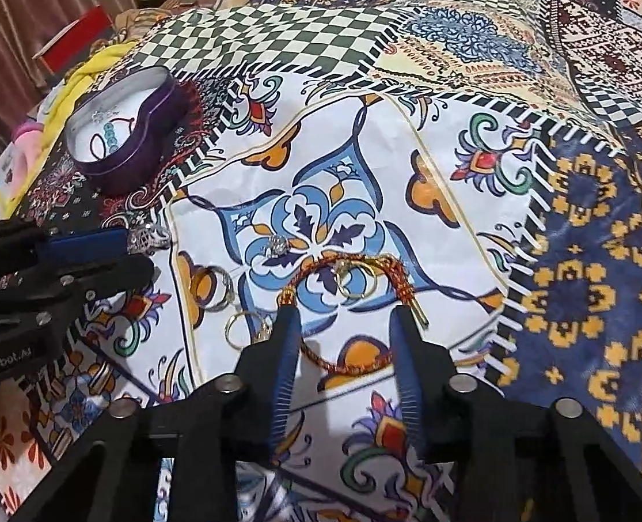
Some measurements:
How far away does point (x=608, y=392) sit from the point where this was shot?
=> 8.6 centimetres
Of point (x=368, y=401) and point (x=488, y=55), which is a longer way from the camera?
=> point (x=488, y=55)
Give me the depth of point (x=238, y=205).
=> 19.1 centimetres
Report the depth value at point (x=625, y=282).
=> 10.4 centimetres
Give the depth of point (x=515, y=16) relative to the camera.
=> 27.8 centimetres
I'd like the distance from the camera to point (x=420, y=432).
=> 7.0 centimetres
